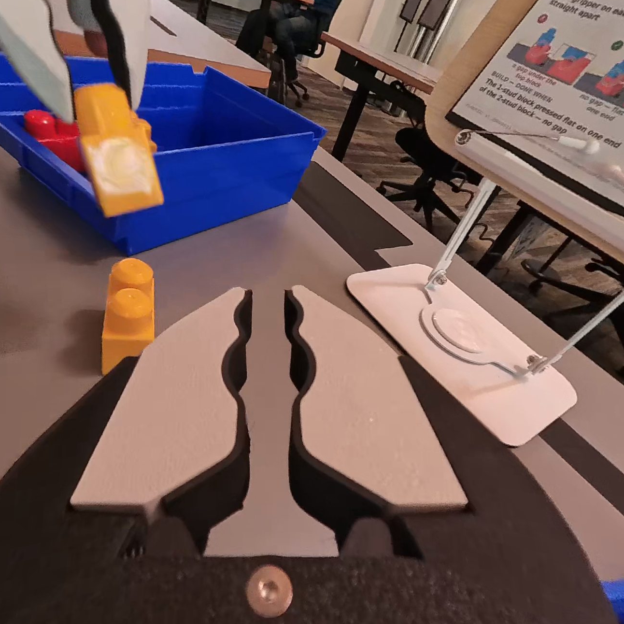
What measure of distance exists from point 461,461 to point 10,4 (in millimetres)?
219

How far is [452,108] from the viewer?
384 millimetres

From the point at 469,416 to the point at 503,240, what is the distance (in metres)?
2.092

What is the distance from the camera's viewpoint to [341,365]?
9.3 cm

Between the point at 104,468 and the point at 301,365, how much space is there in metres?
0.051

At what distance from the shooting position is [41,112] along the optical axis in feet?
1.190

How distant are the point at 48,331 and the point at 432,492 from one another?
0.281 meters

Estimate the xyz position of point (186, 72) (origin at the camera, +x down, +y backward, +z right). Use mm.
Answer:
(-317, -505, -170)

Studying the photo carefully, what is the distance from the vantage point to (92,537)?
0.055 metres

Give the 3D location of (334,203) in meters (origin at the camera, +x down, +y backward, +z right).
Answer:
(-0.162, -0.595, 0.028)

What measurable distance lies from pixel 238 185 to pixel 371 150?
11.428 ft

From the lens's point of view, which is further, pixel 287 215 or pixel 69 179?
pixel 287 215

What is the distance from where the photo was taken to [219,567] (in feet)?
0.164

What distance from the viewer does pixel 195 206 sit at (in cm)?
37.4

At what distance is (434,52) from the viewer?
15.836ft

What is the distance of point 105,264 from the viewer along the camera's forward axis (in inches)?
12.76

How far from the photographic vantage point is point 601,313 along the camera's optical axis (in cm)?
34.2

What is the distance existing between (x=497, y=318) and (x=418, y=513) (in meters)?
0.478

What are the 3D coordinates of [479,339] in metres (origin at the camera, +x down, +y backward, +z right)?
(0.030, -0.430, 0.170)
